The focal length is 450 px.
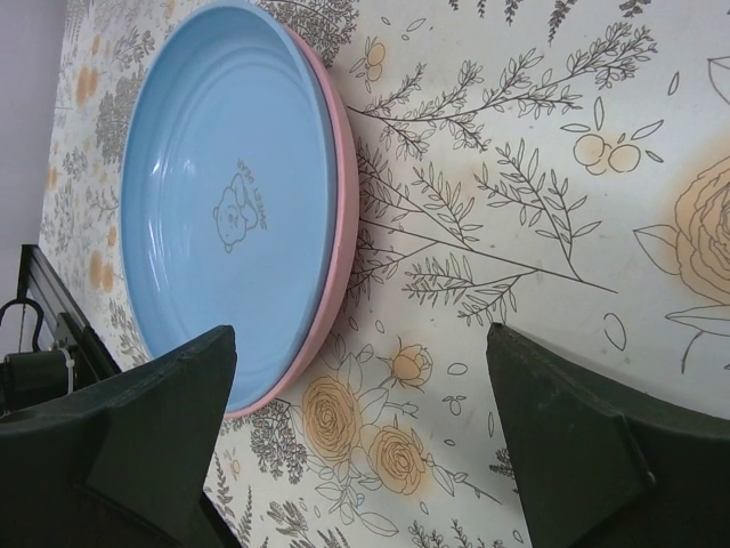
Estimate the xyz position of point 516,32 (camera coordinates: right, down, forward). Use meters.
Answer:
(0.051, -0.084, 0.151)

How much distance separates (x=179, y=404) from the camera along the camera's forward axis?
104 millimetres

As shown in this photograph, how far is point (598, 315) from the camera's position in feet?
0.43

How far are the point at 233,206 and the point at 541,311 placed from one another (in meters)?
0.17

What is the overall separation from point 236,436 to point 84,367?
27.5 cm

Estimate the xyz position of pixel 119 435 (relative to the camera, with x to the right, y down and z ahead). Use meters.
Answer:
(-0.044, 0.028, 0.079)

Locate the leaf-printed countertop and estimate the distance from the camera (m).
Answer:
[512,170], 0.150 m

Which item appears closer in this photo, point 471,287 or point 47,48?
point 471,287

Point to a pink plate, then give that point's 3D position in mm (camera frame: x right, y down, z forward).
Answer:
(347, 230), at (-7, -18, 169)

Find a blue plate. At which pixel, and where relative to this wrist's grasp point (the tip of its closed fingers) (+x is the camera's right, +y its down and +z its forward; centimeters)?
(229,207), offset (-7.3, -5.9, 9.7)

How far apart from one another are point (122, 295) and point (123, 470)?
35.8 centimetres

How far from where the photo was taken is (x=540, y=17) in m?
0.14

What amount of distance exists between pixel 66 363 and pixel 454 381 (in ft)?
1.45

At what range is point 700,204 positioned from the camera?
0.12 m

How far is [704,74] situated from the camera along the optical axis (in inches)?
4.54

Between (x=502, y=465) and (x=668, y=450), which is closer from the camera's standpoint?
(x=668, y=450)

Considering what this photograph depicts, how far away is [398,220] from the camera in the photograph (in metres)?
0.18

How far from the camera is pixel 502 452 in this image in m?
0.15

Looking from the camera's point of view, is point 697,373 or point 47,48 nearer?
point 697,373

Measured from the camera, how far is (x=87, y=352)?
1.466 feet
